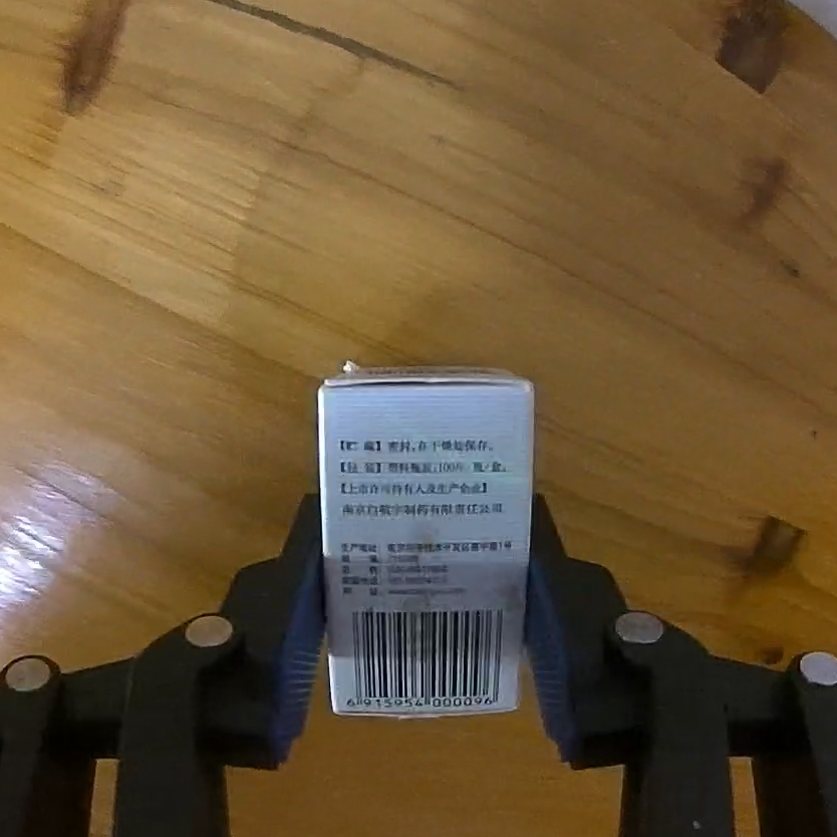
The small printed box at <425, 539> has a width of 3.4 cm.
